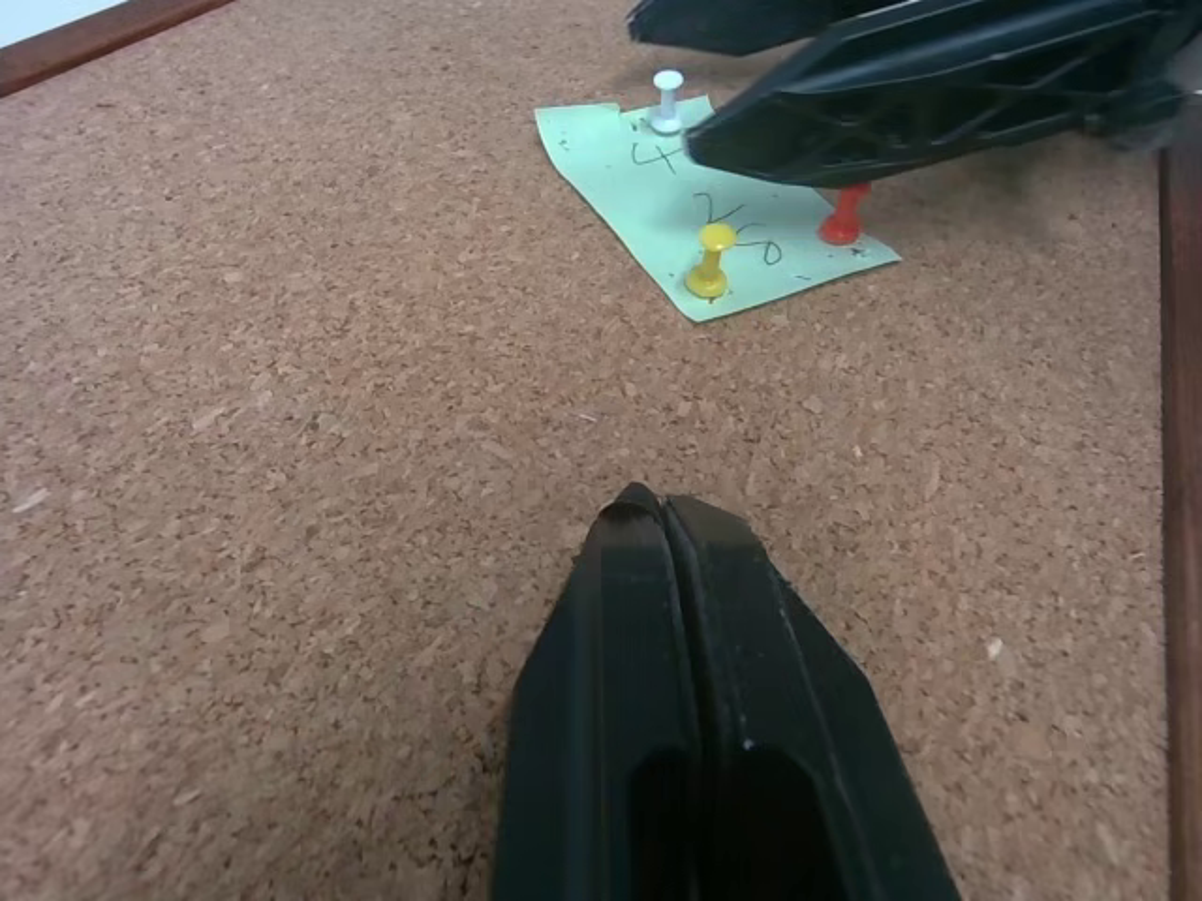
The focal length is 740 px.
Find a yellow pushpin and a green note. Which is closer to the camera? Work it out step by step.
Yellow pushpin: at (707, 280), depth ≈ 13.9 cm
Green note: at (635, 173), depth ≈ 16.5 cm
Compare the depths: 13.9 < 16.5
Answer: yellow pushpin
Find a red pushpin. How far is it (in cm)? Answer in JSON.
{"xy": [840, 226], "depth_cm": 15.3}
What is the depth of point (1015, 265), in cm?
15.2
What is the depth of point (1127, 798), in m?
0.087
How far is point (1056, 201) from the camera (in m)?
0.168
